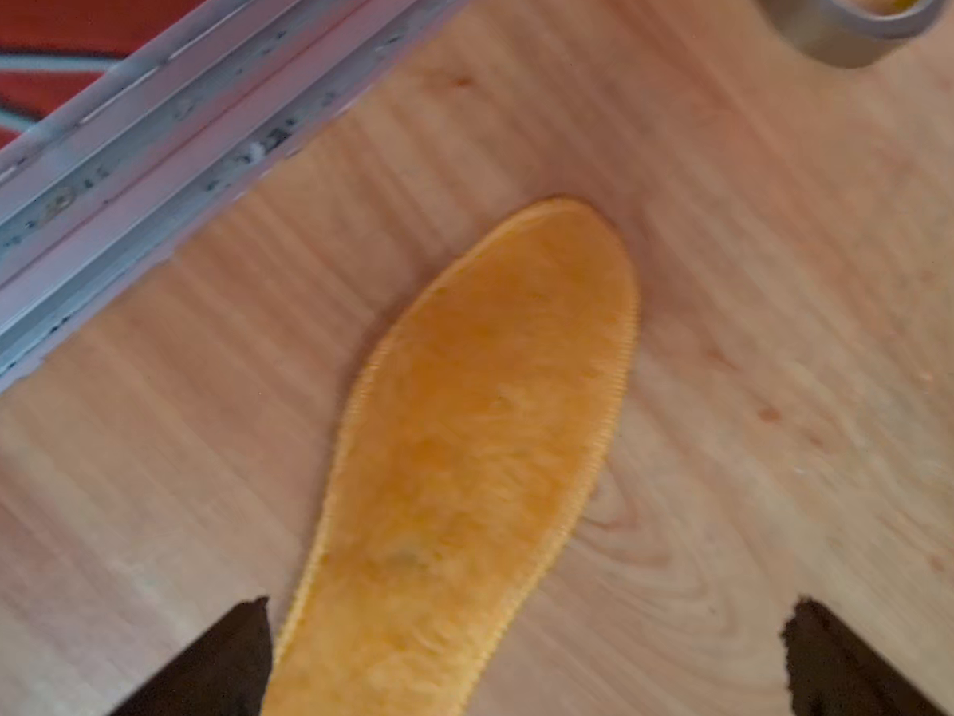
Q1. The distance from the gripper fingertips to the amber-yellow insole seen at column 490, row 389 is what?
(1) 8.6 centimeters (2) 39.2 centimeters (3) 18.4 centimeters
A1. (1) 8.6 centimeters

